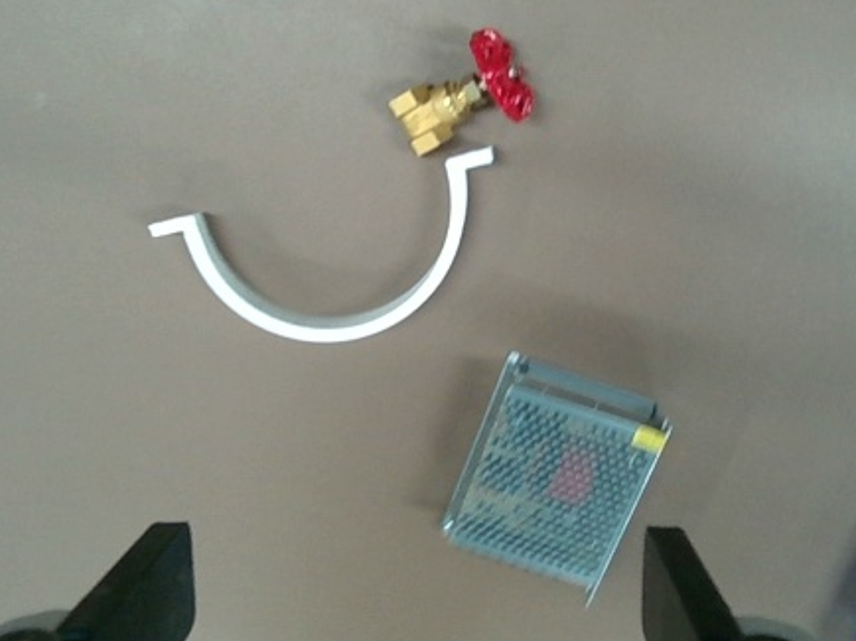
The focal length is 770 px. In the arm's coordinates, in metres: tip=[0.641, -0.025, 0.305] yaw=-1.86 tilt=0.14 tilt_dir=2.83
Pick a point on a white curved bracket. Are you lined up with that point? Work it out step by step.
White curved bracket: pixel (330, 330)
Where the gripper would land: (450, 268)
Offset right in the picture ≈ -0.071 m
Offset up in the picture ≈ -0.032 m
Picture right, in the arm's axes = (cos(yaw), sin(yaw)) = (cos(-1.86), sin(-1.86)) = (-0.285, -0.958)
Picture up, in the arm's axes = (-sin(yaw), cos(yaw)) = (0.958, -0.285)
Move = offset right × picture right + offset up × picture up = -0.071 × (-0.285, -0.958) + (-0.032) × (0.958, -0.285) = (-0.010, 0.077) m
Target = tip + move = (0.641, -0.025) + (-0.010, 0.077) = (0.631, 0.052) m
Length of the move = √((-0.010)² + 0.077²) = 0.078 m
Lined up (within 0.02 m)? 0.078 ≥ 0.02, so no
